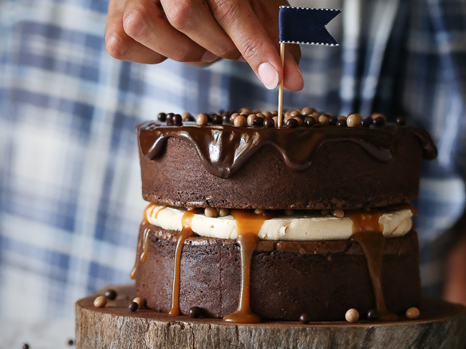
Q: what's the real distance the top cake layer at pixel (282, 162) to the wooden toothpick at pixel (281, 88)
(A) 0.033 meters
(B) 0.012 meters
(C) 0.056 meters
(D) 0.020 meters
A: (C) 0.056 meters
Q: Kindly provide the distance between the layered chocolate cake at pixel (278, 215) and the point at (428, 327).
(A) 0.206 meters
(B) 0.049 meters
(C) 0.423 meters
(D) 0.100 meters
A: (D) 0.100 meters
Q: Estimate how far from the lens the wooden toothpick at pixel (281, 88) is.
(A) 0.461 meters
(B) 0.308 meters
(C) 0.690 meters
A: (C) 0.690 meters
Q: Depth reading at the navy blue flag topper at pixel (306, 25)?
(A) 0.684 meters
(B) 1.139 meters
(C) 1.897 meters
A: (A) 0.684 meters
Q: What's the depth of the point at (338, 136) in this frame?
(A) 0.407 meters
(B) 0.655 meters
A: (B) 0.655 meters
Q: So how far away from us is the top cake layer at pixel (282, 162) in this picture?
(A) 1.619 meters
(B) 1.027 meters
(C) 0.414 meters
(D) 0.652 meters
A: (D) 0.652 meters
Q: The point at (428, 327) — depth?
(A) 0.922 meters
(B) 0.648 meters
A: (B) 0.648 meters
